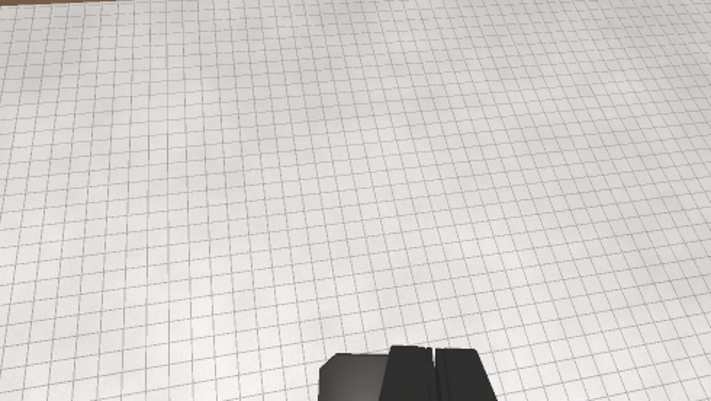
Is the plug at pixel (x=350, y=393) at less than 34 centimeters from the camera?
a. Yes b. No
a
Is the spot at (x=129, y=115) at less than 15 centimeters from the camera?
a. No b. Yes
a
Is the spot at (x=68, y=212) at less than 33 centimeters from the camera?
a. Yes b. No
a
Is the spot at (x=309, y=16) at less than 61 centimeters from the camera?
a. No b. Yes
b
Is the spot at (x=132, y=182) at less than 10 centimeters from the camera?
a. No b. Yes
a
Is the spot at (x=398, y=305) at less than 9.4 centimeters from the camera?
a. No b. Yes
a
